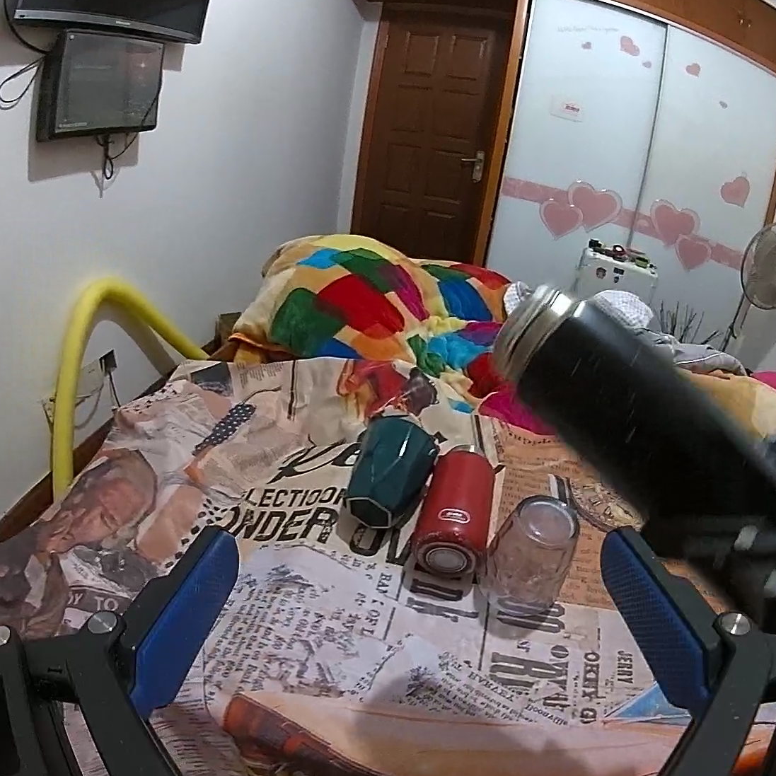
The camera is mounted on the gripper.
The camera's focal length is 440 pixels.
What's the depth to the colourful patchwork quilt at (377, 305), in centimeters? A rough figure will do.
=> Estimated at 82 centimeters.
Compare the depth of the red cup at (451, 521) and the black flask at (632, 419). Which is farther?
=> The red cup is deeper.
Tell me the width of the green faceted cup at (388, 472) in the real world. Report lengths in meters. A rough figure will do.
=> Around 0.06 meters across.
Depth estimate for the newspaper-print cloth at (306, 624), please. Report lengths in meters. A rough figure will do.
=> Looks like 0.29 meters.
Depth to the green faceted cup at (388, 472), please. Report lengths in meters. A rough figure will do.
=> Roughly 0.37 meters from the viewpoint.
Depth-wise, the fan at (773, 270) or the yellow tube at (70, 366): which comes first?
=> The yellow tube is closer.
